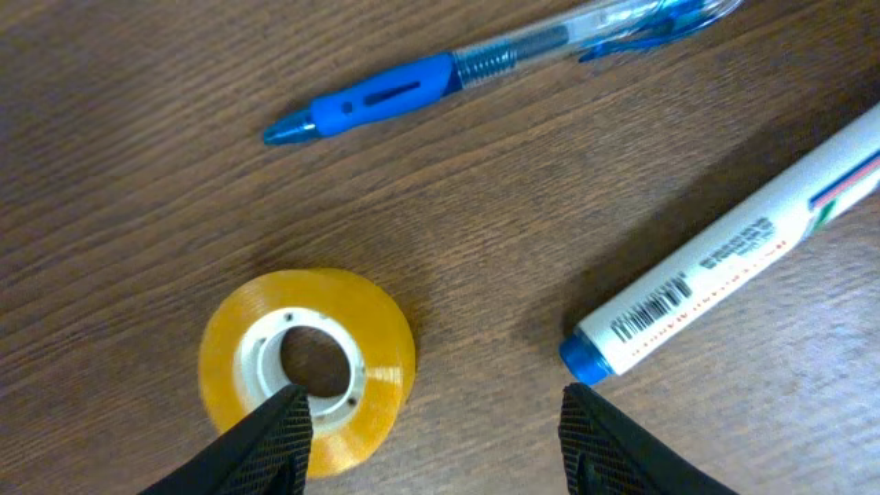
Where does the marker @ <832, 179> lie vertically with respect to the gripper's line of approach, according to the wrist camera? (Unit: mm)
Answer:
42 millimetres up
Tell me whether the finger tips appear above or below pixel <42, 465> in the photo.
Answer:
above
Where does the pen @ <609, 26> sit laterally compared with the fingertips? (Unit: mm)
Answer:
44 millimetres to the right
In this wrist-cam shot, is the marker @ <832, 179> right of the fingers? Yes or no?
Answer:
yes
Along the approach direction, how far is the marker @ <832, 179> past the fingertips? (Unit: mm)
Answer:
29 millimetres
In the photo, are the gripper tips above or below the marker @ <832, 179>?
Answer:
below
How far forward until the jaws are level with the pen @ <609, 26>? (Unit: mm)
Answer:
58 millimetres
